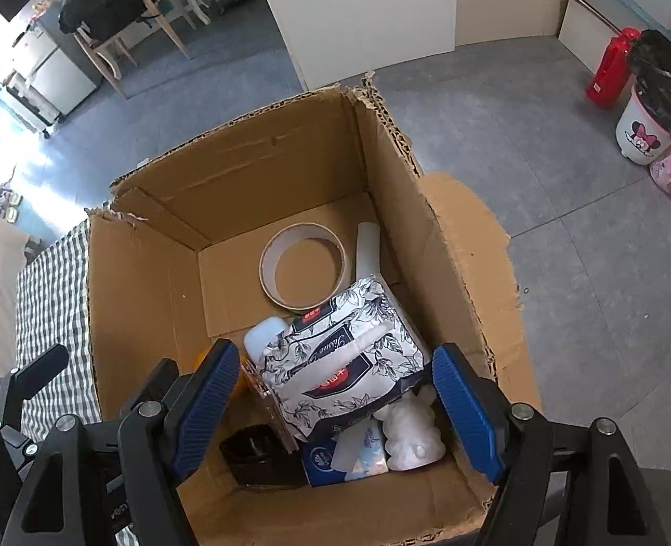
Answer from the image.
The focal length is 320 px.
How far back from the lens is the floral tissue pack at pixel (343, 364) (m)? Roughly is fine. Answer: 0.22
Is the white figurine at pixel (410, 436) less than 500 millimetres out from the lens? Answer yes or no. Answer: Yes
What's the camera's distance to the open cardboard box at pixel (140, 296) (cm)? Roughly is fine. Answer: 29
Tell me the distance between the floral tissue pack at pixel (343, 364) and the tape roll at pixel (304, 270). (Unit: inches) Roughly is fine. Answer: 5
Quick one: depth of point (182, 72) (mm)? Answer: 1312
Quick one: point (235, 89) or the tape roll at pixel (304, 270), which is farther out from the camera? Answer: point (235, 89)
